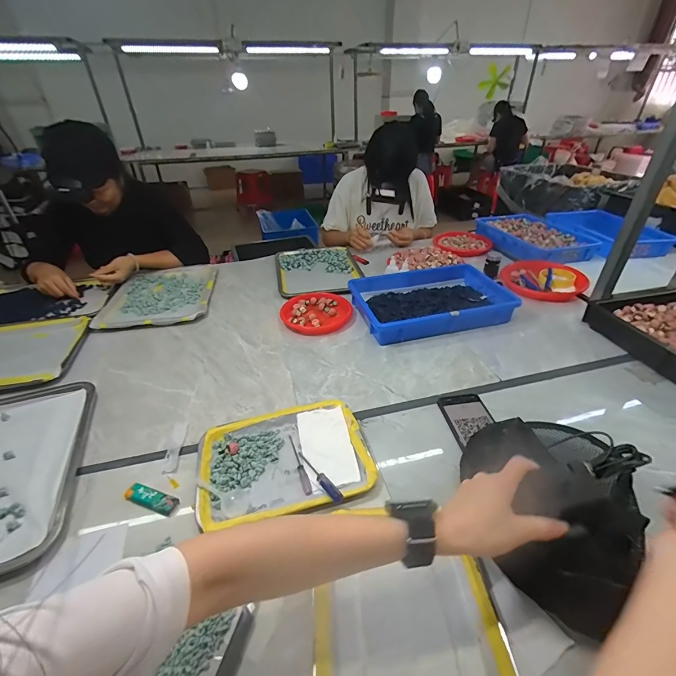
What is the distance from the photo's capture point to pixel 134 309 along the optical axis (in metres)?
0.987

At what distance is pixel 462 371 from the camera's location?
0.730 m

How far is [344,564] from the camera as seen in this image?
299mm

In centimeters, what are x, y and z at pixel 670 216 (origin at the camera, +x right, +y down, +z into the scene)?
(136.8, -50.1, 143.8)

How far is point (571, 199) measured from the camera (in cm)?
170.0

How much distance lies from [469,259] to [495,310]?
484mm

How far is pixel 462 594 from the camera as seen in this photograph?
1.280 feet

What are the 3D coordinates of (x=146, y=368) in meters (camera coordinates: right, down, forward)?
(-0.434, 0.068, 0.792)

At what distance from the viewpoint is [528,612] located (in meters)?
0.381

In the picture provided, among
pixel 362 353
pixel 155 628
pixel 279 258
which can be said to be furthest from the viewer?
pixel 279 258

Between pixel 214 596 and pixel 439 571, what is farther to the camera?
pixel 439 571

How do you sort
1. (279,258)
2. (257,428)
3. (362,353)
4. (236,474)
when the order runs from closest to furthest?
(236,474) < (257,428) < (362,353) < (279,258)

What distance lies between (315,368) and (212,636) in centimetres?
46.3

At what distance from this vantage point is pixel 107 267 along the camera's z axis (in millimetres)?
1113

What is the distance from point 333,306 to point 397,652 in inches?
29.27

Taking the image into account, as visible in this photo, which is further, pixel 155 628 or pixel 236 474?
pixel 236 474

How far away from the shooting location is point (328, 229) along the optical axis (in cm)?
159.9

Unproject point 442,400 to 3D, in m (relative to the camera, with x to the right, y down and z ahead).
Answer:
(0.194, 0.117, 0.649)

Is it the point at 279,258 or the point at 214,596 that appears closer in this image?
the point at 214,596

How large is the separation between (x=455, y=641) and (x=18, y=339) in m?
1.162

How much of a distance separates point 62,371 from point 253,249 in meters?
1.216

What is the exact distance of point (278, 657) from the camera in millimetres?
363

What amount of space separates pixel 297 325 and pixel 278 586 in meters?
0.635
